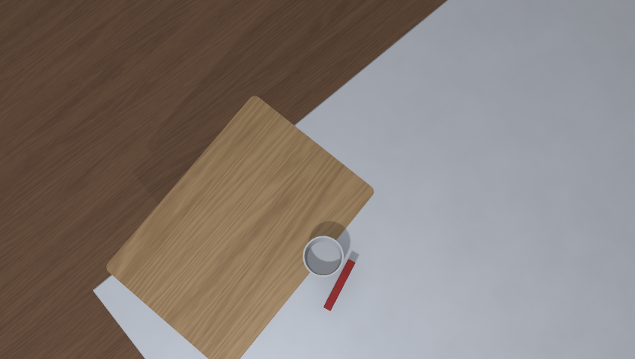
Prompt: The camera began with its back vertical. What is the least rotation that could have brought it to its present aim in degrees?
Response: Roughly 80°

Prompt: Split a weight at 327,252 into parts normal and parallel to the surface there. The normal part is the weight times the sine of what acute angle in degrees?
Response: Roughly 90°

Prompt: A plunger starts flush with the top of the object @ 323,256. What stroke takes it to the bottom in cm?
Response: Roughly 4.9 cm

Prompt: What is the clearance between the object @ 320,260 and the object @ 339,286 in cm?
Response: Roughly 0.5 cm

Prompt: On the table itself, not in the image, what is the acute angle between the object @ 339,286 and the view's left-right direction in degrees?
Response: Roughly 62°

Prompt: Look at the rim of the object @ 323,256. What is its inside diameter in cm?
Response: Roughly 5.5 cm

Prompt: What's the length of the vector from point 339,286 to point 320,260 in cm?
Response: Roughly 5.4 cm

